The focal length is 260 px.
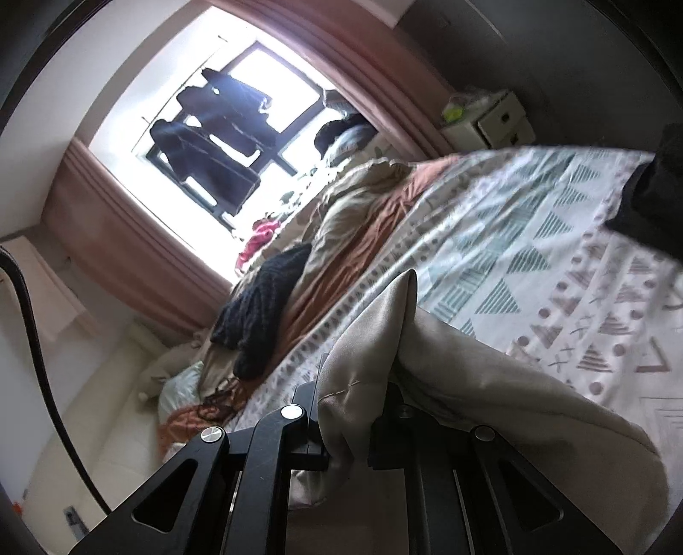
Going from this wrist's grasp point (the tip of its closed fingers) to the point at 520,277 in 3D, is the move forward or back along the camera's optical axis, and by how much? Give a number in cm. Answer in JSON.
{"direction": "forward", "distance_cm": 18.2}

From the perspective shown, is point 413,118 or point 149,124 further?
point 149,124

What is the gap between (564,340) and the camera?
20.7 centimetres

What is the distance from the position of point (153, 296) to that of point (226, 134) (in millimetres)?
1195

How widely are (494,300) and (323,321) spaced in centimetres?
44.4

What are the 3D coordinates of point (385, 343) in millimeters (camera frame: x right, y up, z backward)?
(14, -16, -87)

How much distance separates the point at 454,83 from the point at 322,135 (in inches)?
38.70

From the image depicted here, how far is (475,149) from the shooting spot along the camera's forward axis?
1078 millimetres

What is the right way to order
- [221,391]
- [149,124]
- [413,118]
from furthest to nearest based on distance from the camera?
[149,124]
[413,118]
[221,391]

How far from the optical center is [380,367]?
0.270ft

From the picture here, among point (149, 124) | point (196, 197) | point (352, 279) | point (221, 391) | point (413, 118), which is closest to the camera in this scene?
point (352, 279)

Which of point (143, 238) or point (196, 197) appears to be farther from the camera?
point (196, 197)

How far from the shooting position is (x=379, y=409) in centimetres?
7.7

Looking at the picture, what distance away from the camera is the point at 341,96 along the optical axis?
1.227 meters

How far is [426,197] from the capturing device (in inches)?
25.35

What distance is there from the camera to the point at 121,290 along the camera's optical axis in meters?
1.291

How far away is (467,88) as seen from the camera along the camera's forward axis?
107.1 cm

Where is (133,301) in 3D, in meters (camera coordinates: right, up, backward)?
(-1.400, -0.045, -1.341)

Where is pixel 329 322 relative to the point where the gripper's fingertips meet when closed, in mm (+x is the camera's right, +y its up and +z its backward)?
(-37, -33, -538)

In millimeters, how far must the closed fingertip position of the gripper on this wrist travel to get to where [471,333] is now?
265

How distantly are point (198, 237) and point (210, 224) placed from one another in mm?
303

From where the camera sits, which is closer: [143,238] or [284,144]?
[143,238]

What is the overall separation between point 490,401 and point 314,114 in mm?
2549

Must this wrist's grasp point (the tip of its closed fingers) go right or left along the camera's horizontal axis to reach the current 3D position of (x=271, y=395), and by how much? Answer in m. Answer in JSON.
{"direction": "left", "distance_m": 0.197}

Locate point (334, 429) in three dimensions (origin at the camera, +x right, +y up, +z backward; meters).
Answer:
(-0.003, -0.042, -0.074)

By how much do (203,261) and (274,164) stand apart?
123.1 cm

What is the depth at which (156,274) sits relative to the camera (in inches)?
51.91
